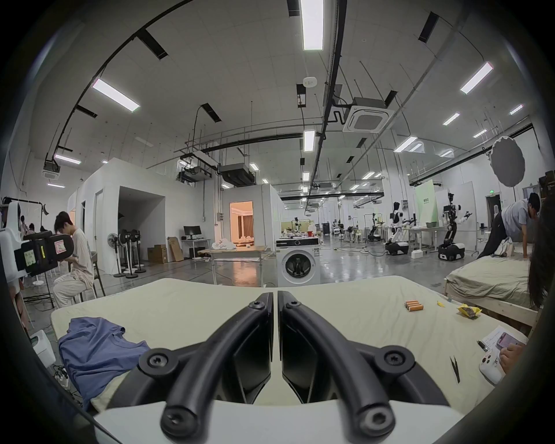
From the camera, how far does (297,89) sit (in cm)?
417.2

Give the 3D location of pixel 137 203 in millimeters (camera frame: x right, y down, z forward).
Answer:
(-5722, -754, 5106)

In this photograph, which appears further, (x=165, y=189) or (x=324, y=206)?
(x=324, y=206)

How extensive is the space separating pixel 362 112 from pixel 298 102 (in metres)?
3.032

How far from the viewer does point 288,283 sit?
7.043 feet

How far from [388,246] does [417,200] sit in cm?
218.8

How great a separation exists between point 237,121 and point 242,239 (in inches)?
205.75

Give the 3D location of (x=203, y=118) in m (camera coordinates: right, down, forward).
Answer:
(-2.843, -3.981, 5.081)

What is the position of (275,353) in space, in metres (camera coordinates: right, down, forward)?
(-0.005, 0.425, 0.424)

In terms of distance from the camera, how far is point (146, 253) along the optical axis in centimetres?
492.4

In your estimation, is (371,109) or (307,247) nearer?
(307,247)

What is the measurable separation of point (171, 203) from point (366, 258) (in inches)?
268.85

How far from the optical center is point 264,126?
6.123m

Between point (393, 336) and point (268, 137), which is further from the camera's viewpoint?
point (268, 137)

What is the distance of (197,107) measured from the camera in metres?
4.437

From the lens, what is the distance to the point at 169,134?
216.27 inches

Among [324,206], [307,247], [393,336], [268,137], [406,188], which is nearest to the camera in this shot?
[393,336]

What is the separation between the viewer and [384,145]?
6.139m

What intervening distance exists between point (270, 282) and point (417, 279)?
8.834 feet

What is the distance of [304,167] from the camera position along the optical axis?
29.112 feet

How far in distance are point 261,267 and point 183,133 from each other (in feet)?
22.283

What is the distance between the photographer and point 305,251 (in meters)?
2.143

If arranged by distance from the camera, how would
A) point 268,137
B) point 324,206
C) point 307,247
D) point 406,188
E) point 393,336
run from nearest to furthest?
1. point 393,336
2. point 307,247
3. point 268,137
4. point 406,188
5. point 324,206
